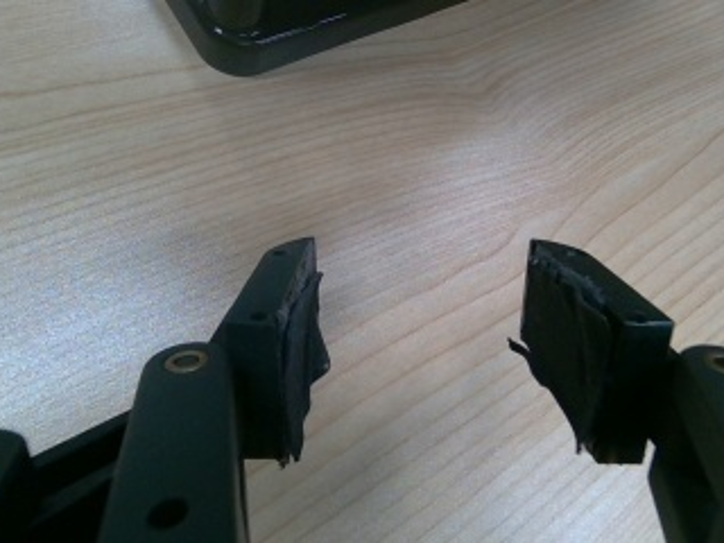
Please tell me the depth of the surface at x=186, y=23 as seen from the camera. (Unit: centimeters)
Roughly 14.0 centimeters.

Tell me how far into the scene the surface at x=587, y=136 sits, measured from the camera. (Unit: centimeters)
Roughly 18.0 centimeters.

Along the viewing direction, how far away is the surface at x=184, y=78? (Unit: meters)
Roughly 0.140 meters.

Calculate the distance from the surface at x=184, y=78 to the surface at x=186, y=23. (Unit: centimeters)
Roughly 1.6 centimeters.

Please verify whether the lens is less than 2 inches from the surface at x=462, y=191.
No.

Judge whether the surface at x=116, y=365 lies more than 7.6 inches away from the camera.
No.

